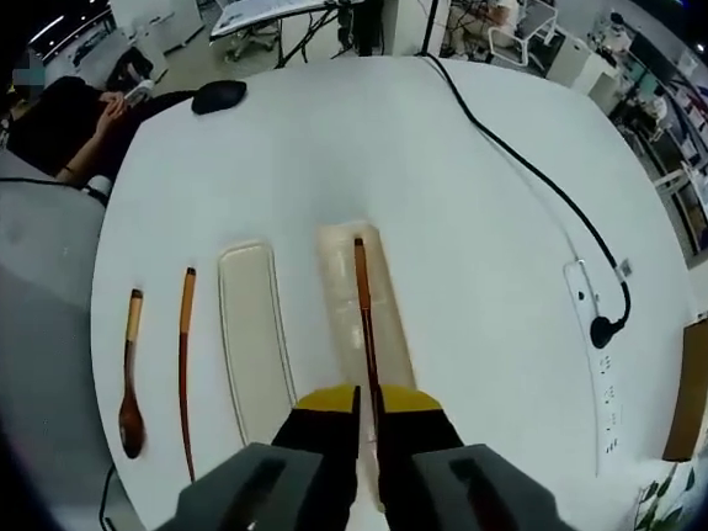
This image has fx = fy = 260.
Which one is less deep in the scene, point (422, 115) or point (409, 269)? point (409, 269)
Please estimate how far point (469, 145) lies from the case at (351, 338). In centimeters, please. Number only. 27
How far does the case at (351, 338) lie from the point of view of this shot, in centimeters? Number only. 19
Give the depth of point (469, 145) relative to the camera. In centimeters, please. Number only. 28
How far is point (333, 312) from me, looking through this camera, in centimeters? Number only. 20
